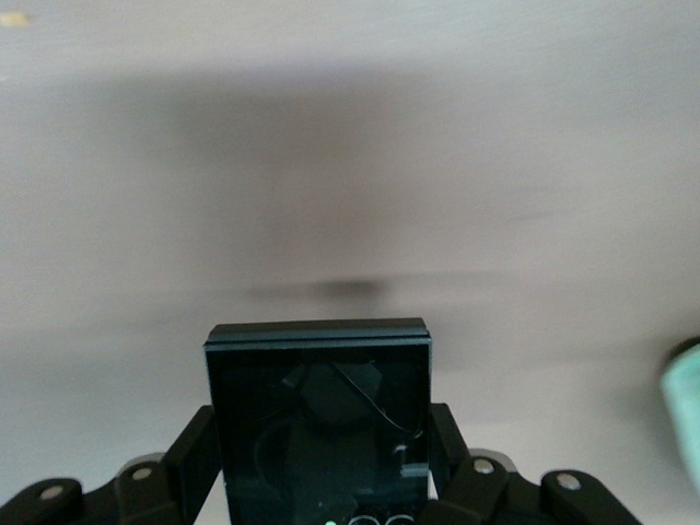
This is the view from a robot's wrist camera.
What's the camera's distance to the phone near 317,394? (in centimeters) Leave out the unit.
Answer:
13.5
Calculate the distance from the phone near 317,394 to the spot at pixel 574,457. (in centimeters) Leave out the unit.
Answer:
16.8
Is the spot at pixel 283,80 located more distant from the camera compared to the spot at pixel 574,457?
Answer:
Nope
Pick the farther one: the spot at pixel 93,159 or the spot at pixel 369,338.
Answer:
spot at pixel 93,159
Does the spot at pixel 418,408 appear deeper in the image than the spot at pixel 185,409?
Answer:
Nope
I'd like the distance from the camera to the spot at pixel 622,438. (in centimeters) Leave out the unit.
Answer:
21.6
